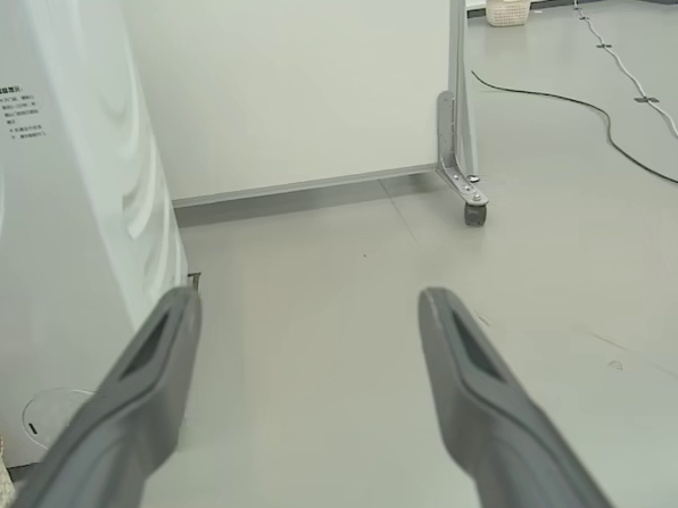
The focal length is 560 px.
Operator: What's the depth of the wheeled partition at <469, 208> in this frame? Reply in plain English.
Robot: About 1209 mm.
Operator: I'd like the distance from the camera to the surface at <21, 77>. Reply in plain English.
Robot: Its depth is about 482 mm.
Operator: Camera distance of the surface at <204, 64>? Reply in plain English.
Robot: It's about 1129 mm away.
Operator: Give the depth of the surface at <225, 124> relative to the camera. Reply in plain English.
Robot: 1198 mm or so.
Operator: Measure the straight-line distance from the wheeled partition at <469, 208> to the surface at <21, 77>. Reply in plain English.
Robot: The distance is about 915 mm.
